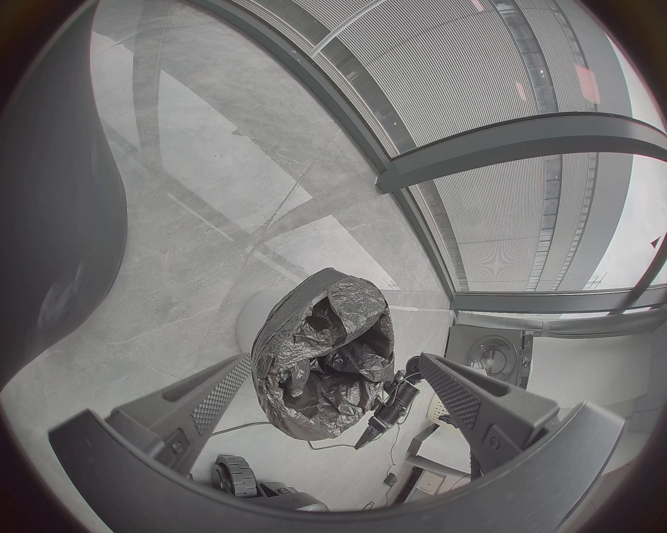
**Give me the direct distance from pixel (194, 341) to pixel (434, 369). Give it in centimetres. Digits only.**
39.3

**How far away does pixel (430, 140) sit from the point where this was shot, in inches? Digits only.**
23.0

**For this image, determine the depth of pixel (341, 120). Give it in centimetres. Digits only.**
57.9

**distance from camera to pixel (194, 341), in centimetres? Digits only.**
28.2

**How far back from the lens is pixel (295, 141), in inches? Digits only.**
17.9

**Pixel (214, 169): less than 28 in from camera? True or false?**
true

